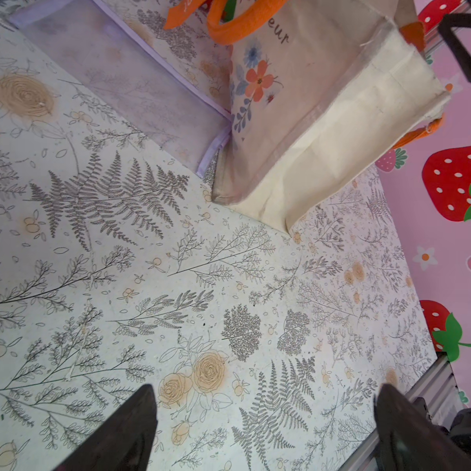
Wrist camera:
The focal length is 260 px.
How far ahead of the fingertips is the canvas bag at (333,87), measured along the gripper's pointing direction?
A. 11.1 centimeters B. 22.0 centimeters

B

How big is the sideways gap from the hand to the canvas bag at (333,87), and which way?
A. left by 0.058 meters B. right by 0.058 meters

B

